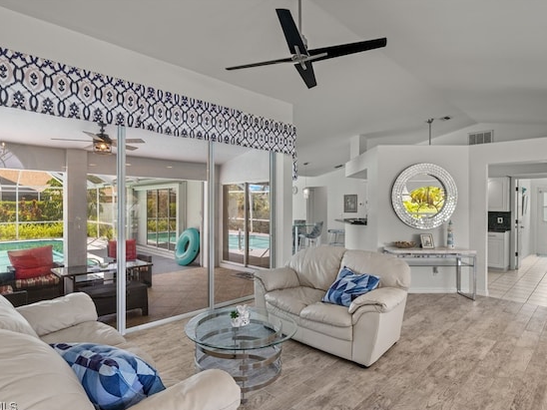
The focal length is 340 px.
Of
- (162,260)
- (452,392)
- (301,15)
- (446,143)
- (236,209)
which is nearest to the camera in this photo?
(452,392)

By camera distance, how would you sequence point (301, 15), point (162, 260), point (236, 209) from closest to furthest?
point (301, 15) → point (162, 260) → point (236, 209)

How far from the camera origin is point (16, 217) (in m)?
2.97

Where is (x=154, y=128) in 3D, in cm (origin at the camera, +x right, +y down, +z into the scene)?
(-125, -80, 350)

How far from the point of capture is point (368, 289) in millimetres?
3040

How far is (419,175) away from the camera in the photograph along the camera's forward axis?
538cm

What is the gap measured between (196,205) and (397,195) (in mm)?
3160

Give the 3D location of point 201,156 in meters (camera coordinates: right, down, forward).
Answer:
(-0.93, -0.62, 4.28)

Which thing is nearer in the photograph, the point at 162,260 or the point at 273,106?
the point at 162,260

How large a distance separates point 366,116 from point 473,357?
4.36 m

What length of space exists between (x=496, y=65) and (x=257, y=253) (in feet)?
12.9

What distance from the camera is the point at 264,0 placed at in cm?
287

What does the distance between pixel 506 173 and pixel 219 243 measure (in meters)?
6.00

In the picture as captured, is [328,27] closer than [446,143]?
Yes

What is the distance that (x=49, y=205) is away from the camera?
315 cm

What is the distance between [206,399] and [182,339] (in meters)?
2.33

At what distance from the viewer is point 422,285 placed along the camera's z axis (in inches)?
210

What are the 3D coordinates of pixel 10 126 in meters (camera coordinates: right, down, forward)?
(-2.27, -0.68, 2.87)

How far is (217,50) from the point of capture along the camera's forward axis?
352cm

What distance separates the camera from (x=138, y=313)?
12.4 feet

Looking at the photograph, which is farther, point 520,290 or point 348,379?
point 520,290

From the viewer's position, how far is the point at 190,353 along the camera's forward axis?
3.08 metres

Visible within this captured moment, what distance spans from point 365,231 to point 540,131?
4244mm
